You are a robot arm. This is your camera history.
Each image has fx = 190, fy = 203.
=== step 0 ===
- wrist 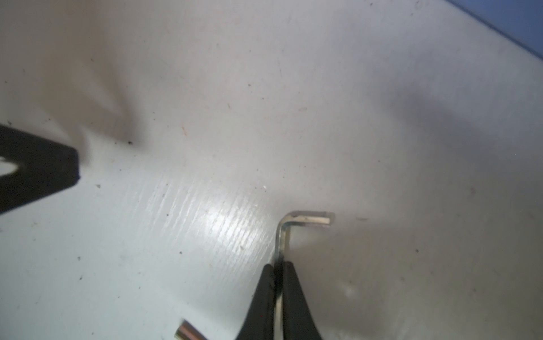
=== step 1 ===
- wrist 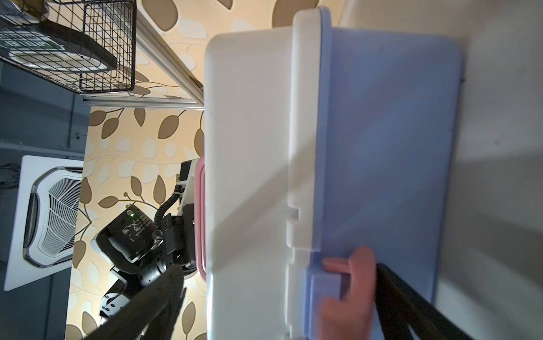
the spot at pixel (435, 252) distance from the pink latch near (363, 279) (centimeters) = 5
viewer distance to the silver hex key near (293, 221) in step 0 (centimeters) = 9
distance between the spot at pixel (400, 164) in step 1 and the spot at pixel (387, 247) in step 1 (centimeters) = 4
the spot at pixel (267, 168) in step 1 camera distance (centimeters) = 9
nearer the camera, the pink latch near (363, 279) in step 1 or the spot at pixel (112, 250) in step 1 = pink latch near (363, 279) in step 1
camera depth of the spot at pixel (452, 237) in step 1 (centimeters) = 9
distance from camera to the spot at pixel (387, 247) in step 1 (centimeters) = 9
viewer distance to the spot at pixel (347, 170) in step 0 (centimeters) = 9
